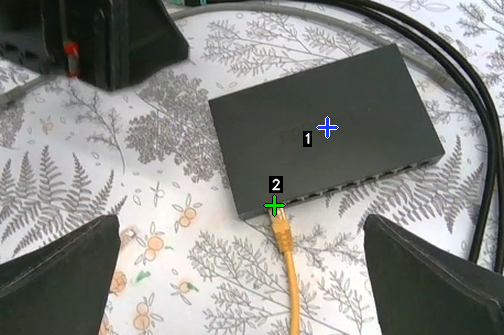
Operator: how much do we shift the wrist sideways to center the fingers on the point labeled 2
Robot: 2.3 cm to the right or so.
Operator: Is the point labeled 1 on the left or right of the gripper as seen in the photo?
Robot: I'm going with right.
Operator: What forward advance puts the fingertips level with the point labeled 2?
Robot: It's 10.7 cm.
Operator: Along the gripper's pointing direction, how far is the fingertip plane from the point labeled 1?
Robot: Estimated 15.8 cm.
